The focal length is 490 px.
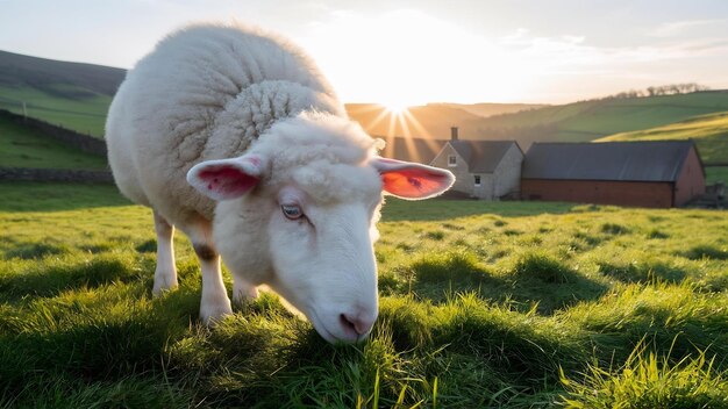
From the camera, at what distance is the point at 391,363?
2.48 m

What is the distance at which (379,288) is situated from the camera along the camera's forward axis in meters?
4.75

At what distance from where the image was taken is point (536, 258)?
5.57 m

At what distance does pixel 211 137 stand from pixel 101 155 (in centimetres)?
3738

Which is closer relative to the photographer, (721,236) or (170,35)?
(170,35)

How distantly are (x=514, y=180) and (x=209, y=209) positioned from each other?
44.9 metres

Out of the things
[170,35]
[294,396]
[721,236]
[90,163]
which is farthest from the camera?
[90,163]

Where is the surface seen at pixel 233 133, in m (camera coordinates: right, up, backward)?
(-0.89, 0.49, -3.33)

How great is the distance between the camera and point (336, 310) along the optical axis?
2.46 meters

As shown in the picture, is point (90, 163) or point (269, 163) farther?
point (90, 163)

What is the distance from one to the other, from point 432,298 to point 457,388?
2240mm

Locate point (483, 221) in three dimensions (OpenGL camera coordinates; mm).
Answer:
(3564, -504, -14578)

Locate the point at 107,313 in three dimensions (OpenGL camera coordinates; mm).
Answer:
(-1543, -654, -2934)

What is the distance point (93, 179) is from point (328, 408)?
32.3 metres

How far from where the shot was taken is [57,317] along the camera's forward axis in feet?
10.5

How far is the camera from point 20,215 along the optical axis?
17094 millimetres

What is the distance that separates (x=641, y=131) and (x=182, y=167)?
3527 inches

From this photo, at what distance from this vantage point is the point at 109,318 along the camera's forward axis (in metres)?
2.82

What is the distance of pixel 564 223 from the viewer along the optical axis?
42.1ft

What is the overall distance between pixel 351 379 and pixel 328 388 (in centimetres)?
14

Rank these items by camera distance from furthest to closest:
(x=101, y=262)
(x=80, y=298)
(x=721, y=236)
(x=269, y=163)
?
(x=721, y=236), (x=101, y=262), (x=80, y=298), (x=269, y=163)

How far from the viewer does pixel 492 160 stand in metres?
44.0

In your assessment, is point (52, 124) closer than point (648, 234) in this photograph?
No
